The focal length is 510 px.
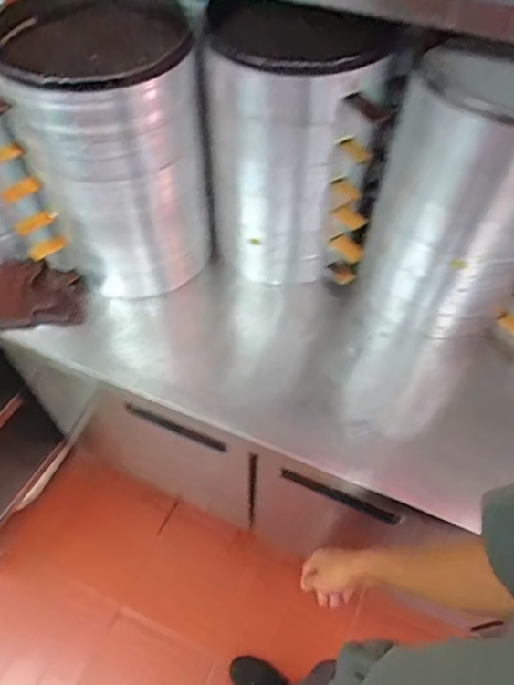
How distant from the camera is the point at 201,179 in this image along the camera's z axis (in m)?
0.876

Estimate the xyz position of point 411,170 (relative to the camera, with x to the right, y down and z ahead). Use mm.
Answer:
(216, -242, 746)

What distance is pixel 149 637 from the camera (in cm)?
128.7

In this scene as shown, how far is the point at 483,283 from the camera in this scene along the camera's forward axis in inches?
31.84

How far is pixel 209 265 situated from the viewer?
1065 mm

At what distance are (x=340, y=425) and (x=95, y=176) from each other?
53.2cm

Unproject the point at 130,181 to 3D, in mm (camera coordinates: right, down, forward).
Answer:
(-199, -251, 804)

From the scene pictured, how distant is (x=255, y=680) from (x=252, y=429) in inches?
32.64

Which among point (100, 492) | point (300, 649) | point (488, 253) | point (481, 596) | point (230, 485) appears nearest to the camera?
point (481, 596)

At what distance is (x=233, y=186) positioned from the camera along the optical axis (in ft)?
2.737

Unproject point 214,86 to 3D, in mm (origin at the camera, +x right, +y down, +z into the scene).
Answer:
(-60, -352, 725)

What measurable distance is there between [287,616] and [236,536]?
24.8cm

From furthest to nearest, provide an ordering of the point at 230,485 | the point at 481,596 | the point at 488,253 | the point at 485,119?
1. the point at 230,485
2. the point at 488,253
3. the point at 485,119
4. the point at 481,596

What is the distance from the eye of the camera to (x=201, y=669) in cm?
125.5

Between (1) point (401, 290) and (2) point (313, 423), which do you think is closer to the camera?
(2) point (313, 423)

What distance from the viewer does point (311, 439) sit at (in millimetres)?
791

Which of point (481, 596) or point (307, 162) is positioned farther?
point (307, 162)

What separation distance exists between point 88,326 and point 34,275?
142mm

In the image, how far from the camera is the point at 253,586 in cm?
131.0

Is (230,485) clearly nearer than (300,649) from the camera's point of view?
Yes

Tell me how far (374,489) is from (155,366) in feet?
1.364

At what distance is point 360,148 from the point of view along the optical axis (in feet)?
2.452

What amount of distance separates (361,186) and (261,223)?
173 mm
